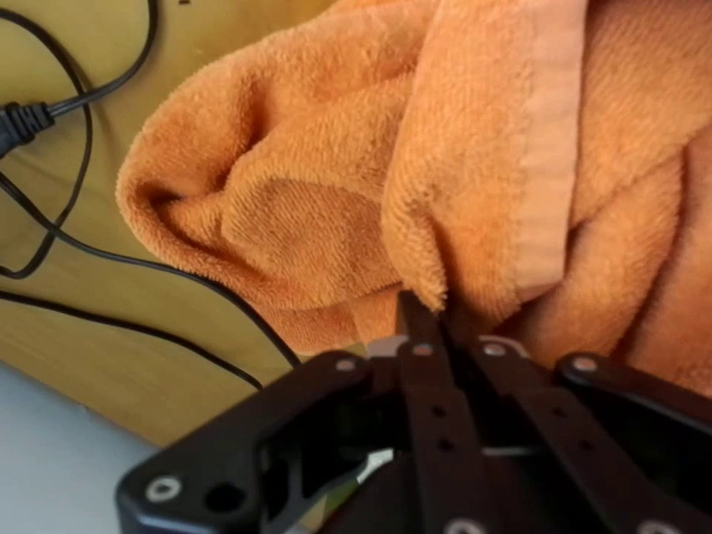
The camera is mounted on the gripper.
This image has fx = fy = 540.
Can you tell how far the spot at 252,111 is from the camera?
Options: 6.5 in | 14.0 in
6.5 in
Which object has the greater depth, the spot at 10,327 or the spot at 38,157?
Options: the spot at 10,327 | the spot at 38,157
the spot at 10,327
Straight-line distance, the spot at 38,157 to the spot at 464,459?
Options: 15.7 in | 37.5 in | 10.2 in | 24.3 in
10.2 in
Say whether the spot at 696,93 sits closer to the lens than the spot at 100,463 does.
Options: No | Yes
Yes
